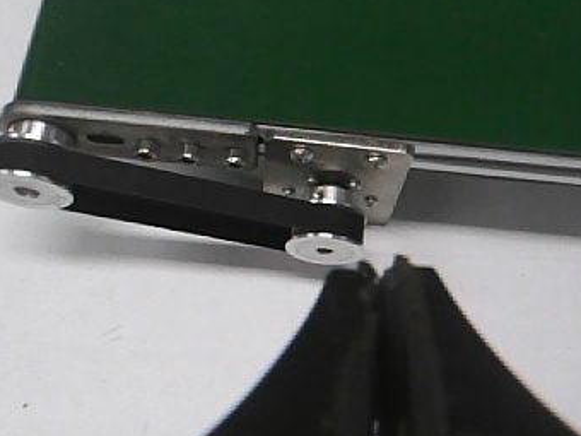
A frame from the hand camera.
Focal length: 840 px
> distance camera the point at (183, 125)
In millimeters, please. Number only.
267
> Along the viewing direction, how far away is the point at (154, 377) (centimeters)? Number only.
31.3
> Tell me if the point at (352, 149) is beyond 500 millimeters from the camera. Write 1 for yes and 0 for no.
0
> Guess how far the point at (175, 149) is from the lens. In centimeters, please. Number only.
27.7
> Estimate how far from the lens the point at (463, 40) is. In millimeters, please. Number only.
282
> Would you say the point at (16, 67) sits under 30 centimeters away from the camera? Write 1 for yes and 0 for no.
0
